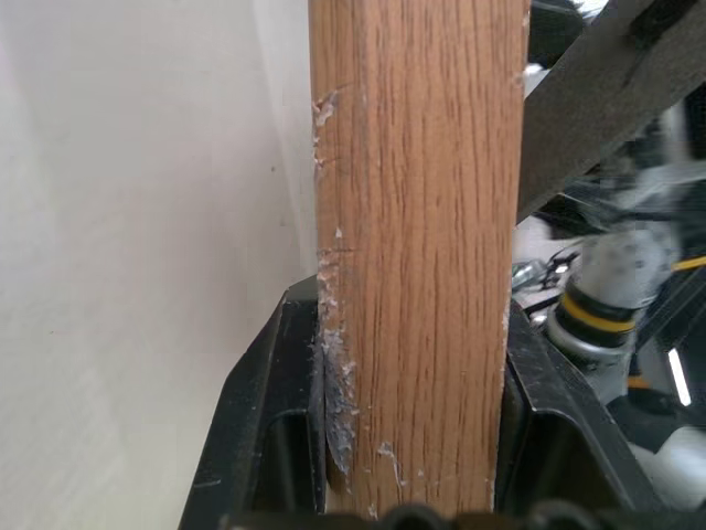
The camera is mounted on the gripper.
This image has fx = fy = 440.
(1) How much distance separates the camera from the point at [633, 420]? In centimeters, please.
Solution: 30.6 centimeters or so.
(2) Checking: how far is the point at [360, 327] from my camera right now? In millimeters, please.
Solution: Approximately 59 millimeters.
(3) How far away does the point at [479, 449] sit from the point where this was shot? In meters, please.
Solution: About 0.063 meters.
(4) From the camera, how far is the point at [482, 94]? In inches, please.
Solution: Maybe 2.2 inches.
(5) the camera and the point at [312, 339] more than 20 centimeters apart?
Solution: nope
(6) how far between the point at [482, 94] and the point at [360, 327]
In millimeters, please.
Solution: About 35 millimeters, straight-line.
